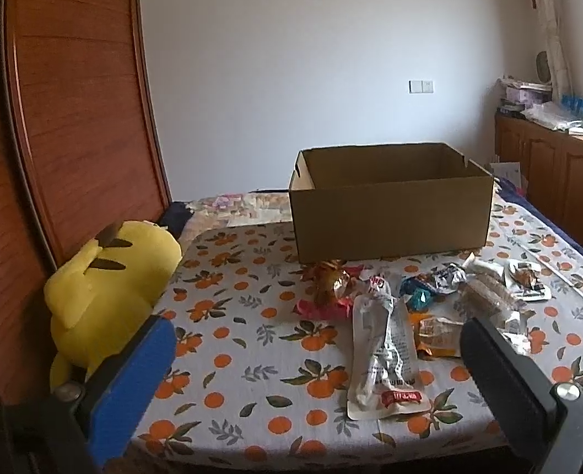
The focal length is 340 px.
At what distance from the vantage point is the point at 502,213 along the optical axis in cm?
57.9

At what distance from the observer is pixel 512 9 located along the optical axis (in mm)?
1623

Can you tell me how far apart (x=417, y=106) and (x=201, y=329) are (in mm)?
2136

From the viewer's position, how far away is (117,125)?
984mm

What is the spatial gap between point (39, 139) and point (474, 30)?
2.46 m

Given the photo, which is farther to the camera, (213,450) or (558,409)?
(213,450)

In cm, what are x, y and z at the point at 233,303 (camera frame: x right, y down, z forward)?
(-7.9, 9.0, 45.1)

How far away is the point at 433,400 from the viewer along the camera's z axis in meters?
0.27

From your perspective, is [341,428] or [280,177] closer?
[341,428]

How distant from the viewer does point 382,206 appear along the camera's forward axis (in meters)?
0.46

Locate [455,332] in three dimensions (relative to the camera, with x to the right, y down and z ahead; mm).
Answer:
(173, 105, 321)

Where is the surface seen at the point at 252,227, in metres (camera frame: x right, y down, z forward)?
(-0.078, -0.018, 0.664)

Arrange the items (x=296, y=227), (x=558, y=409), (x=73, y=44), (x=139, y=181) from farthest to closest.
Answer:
(x=139, y=181) > (x=73, y=44) > (x=296, y=227) > (x=558, y=409)

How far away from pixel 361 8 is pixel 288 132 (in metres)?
0.96

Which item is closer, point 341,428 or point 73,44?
point 341,428

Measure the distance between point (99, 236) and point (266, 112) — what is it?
1660mm

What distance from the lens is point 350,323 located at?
38.8 centimetres

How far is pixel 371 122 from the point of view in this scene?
2111 millimetres

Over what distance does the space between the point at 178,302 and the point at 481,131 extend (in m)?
2.38

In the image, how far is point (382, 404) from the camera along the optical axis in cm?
27.6

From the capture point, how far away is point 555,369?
9.98 inches

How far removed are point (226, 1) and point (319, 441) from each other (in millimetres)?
2305

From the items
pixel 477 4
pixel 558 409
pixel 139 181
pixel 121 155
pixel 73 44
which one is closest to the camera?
pixel 558 409
